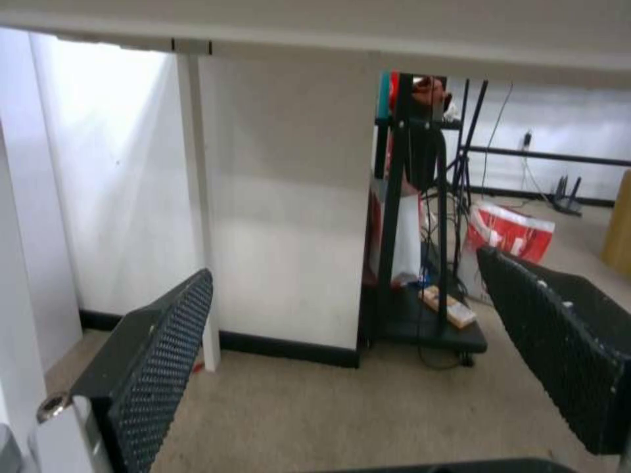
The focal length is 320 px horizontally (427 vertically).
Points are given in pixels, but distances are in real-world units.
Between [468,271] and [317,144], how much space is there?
88.8 centimetres

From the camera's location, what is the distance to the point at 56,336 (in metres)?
0.934

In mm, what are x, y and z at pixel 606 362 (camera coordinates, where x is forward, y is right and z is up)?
(67, 61, -19)

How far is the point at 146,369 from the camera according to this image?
3.00 inches

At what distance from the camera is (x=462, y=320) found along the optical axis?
107.3 cm

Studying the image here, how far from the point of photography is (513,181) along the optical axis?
2793 millimetres

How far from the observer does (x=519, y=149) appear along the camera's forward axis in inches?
107.27

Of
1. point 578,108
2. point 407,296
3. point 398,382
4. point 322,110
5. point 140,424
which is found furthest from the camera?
point 578,108

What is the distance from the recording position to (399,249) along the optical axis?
1.114 metres

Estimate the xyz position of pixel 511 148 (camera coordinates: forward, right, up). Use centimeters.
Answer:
(273.0, 167.1, 61.2)

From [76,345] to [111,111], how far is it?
1.872 ft

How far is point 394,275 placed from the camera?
113.0 cm

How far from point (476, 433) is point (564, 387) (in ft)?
3.011

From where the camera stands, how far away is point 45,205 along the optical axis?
87.0 cm

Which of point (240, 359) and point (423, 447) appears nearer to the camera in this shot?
point (423, 447)

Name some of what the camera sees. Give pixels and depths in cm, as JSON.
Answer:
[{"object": "white table leg", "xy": [197, 211], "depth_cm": 80.0}]

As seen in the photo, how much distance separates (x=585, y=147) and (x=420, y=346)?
8.570 feet

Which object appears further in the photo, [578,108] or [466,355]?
[578,108]
